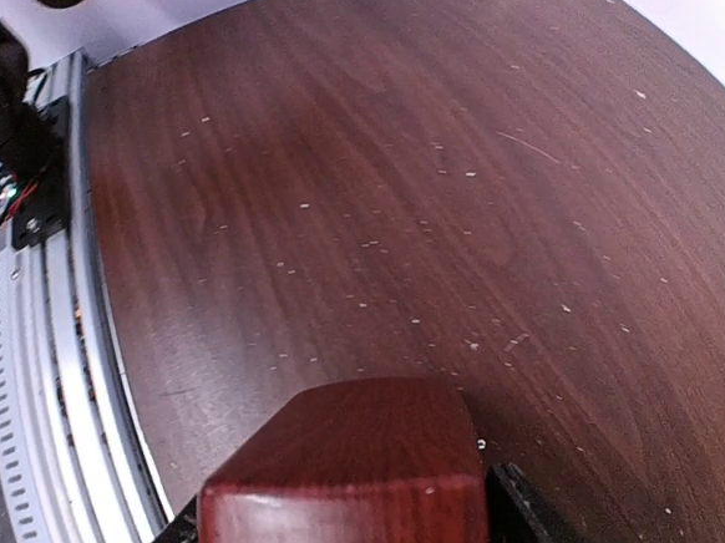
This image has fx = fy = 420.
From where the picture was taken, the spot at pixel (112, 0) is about 0.395 meters away.
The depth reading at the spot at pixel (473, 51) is 0.373 meters.
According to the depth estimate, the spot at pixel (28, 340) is 0.260 meters from the camera.
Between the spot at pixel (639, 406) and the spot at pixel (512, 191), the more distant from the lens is the spot at pixel (512, 191).
